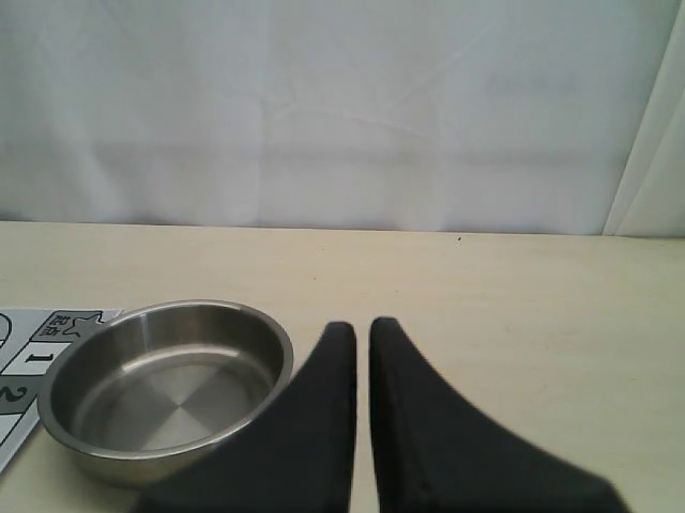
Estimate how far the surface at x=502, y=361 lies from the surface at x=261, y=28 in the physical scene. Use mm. 456 millimetres
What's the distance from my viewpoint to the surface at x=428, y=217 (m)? 0.730 metres
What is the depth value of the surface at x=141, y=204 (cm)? 73.6 centimetres
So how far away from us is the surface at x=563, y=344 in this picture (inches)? 19.7 inches
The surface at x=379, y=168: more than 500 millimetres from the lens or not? Yes
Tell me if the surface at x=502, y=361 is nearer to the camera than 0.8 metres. Yes
